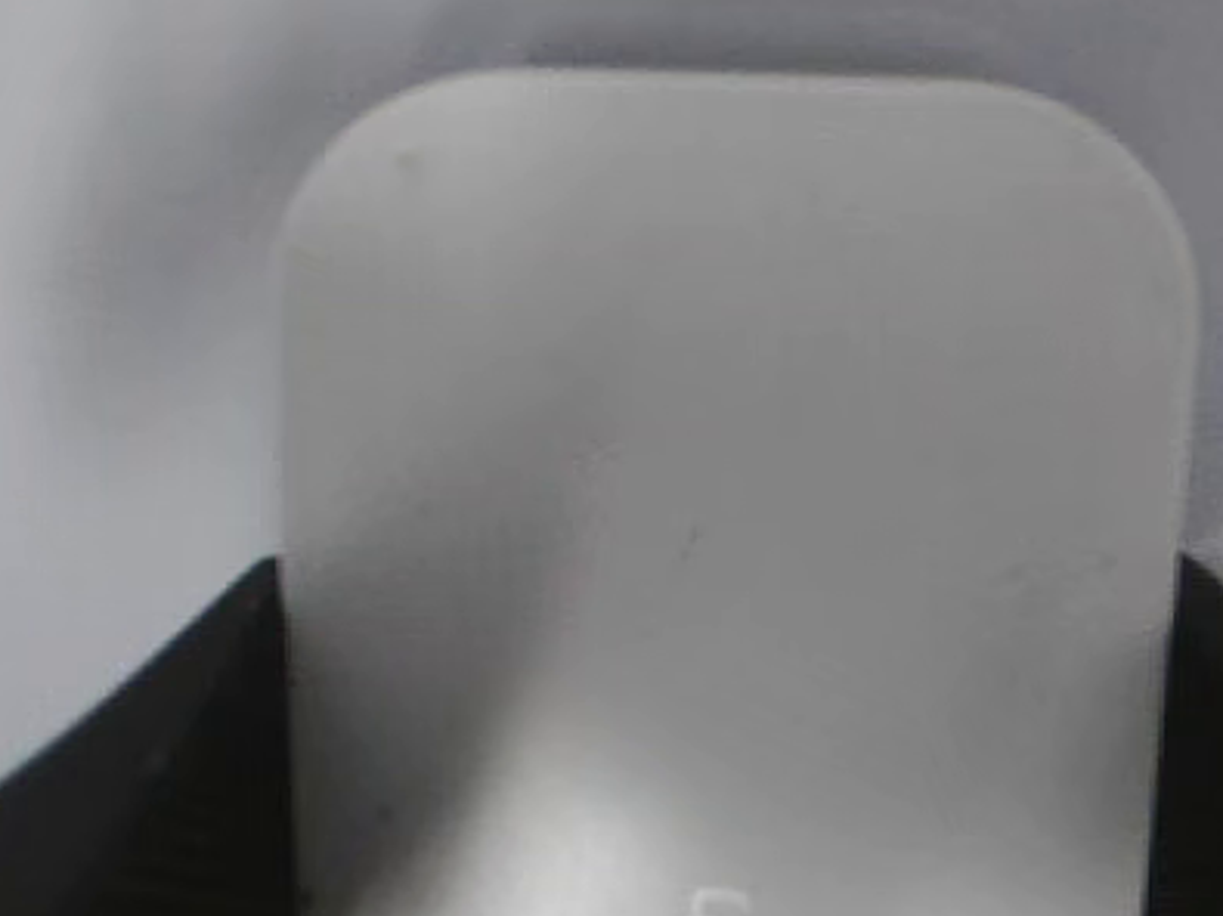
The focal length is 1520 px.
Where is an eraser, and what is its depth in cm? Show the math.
Location: (722, 546)
Endpoints: (286, 597), (1168, 613)
Size in the image = sqrt((1168 - 286)**2 + (613 - 597)**2) = 882 px
Physical size ~ 6.1 cm
Distance = focal length * physical size / size in the image = 1520 * 6.1 / 882 = 10.5 cm
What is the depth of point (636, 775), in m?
0.103
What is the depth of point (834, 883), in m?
0.104
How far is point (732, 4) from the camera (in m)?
0.120
